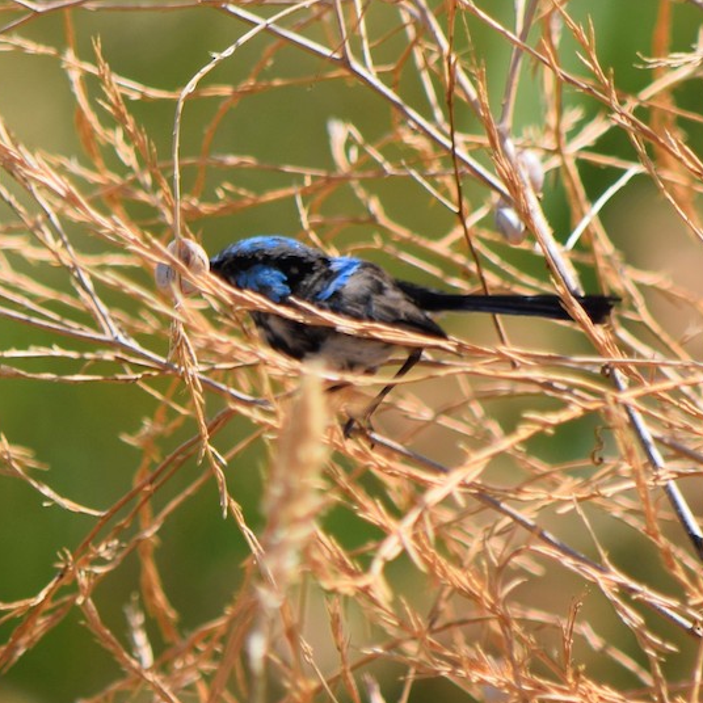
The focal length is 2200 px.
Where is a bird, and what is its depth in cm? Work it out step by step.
Position in the image: (361, 303)
Opposite edges: (214, 272), (607, 319)
Size in pixels = √((607 − 214)² + (319 − 272)²) = 396 px
True size ≈ 12.5 cm
Depth = focal length × true size / size in pixels = 2200 × 12.5 / 396 = 69.4 cm
